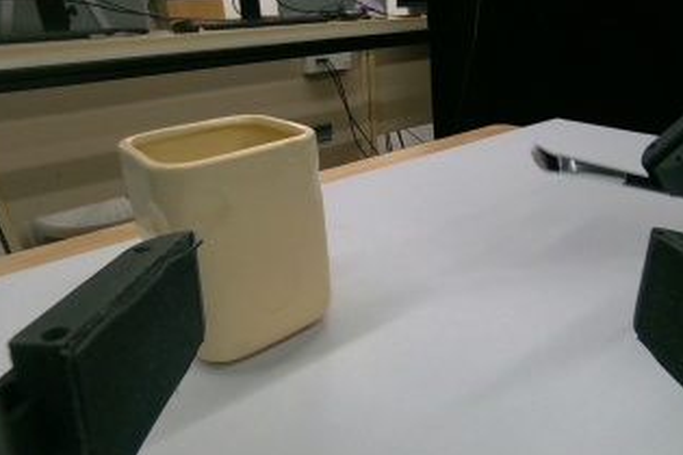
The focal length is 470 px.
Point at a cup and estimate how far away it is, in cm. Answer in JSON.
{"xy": [222, 174], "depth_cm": 20.4}
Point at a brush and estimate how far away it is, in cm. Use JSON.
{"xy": [610, 172], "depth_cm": 23.2}
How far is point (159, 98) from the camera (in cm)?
134.8
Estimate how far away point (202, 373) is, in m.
0.240
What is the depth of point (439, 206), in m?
0.420
